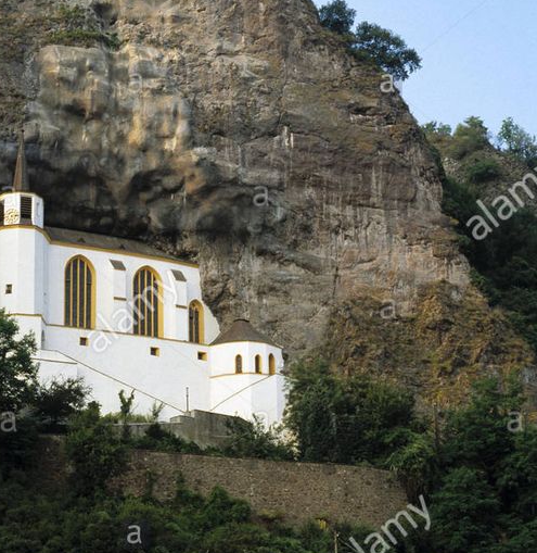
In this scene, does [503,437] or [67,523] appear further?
[503,437]

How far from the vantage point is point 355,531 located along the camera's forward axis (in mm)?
68853

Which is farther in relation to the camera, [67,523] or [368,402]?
[368,402]

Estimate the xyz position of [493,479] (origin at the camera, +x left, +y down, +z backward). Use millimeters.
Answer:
(-9790, 8845, -72896)

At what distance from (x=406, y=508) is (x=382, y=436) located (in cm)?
433

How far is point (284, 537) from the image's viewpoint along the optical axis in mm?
66501

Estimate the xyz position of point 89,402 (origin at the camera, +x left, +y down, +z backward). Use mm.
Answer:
(8142, 5724, -75962)

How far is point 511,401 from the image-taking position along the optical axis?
77306 mm

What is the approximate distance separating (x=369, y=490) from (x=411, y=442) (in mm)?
3290

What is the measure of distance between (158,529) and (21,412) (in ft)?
29.7

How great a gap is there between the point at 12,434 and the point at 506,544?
68.0 ft

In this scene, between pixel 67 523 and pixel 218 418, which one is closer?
pixel 67 523

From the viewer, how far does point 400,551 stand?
6829 centimetres

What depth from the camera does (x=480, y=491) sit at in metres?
70.7

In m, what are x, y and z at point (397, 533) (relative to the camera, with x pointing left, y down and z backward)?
(-5.35, 10.64, -69.06)

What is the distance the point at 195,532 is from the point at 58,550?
240 inches

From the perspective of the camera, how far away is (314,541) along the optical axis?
6688 cm

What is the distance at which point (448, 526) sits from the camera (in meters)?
69.7

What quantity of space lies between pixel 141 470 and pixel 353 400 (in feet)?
41.0

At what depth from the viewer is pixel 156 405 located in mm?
79052

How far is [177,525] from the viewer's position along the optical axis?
6435 centimetres
